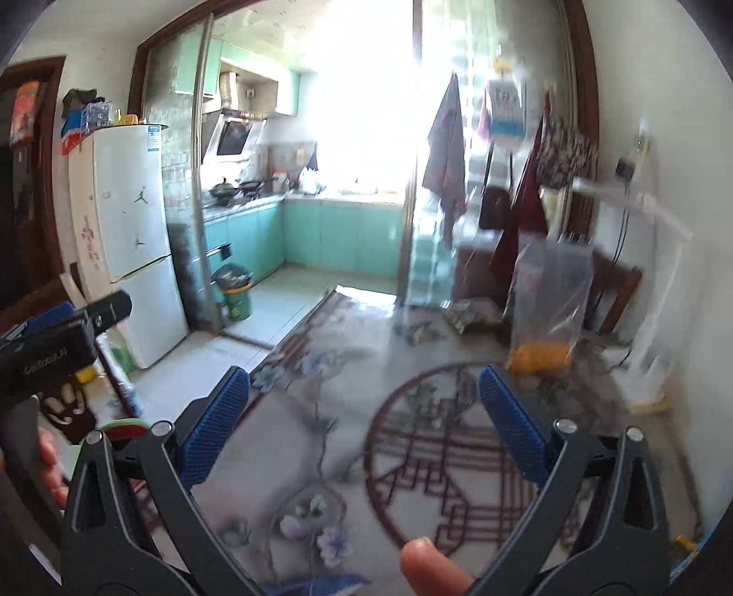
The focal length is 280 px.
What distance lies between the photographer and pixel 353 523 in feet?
0.78

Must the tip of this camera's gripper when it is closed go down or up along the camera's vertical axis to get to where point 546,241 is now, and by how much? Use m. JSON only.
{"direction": "up", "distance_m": 0.128}

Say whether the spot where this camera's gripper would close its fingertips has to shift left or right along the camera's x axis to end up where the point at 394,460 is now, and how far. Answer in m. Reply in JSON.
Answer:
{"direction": "right", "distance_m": 0.038}

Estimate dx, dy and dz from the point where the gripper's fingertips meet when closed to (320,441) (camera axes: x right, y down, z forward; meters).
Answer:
(-0.064, 0.178, 0.220)

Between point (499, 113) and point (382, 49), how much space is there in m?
2.28

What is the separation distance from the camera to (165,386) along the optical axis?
1.26 m

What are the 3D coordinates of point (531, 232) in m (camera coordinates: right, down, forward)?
(0.595, -0.199, 0.873)

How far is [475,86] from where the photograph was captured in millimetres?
850

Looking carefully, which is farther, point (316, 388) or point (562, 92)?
point (562, 92)

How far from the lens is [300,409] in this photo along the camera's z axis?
402mm

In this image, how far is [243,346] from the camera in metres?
1.71

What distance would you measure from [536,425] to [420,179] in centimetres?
113.9

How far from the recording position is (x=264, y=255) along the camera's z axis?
265.0cm

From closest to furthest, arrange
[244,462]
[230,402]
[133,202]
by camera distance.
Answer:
[230,402]
[244,462]
[133,202]

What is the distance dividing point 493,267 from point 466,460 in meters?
0.87

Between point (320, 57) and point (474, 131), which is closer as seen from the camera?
point (474, 131)

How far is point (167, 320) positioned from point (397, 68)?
3.16 meters

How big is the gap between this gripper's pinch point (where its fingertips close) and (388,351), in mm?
434

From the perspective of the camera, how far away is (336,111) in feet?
9.02

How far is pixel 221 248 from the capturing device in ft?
6.62

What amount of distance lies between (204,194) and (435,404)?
2.64 meters

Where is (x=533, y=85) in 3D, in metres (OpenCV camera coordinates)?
(0.698, -0.840, 0.783)

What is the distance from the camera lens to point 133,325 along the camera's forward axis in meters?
1.25

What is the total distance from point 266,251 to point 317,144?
140.1cm

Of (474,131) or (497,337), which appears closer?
(497,337)

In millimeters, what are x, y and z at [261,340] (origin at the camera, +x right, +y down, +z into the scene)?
(-691, 356, 1778)

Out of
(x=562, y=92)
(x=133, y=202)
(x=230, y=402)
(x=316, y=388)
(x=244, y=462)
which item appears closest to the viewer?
(x=230, y=402)
